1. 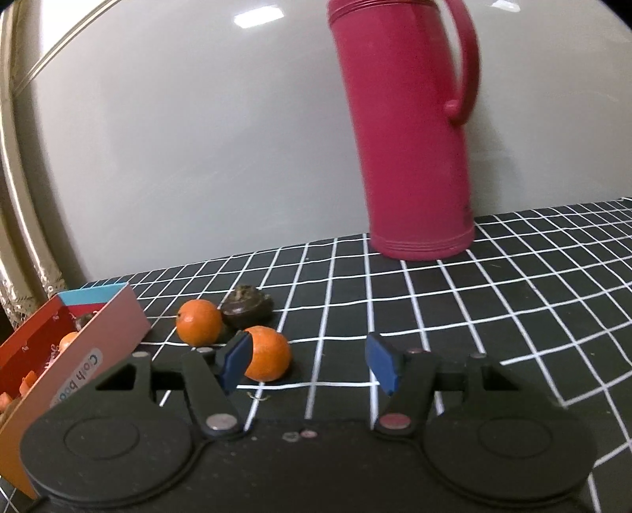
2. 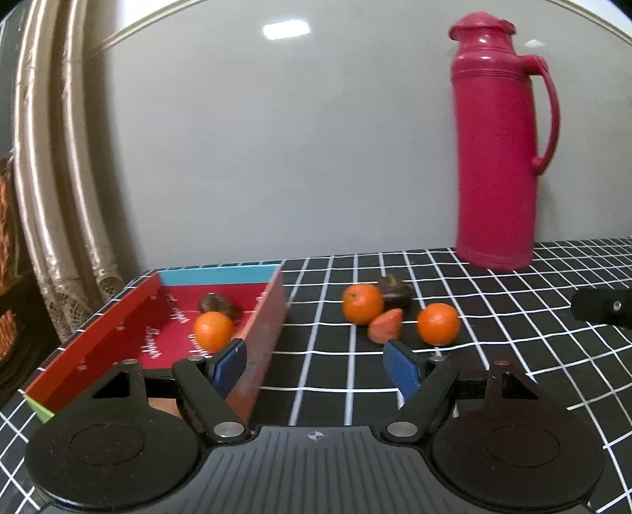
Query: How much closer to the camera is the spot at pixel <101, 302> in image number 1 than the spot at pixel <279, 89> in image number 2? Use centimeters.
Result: 13.7 cm
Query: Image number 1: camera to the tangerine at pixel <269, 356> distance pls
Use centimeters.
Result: 17.7 cm
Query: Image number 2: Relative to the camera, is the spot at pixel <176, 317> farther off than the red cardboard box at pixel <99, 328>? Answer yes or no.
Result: yes
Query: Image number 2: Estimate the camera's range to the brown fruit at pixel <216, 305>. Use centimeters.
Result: 29.9 cm
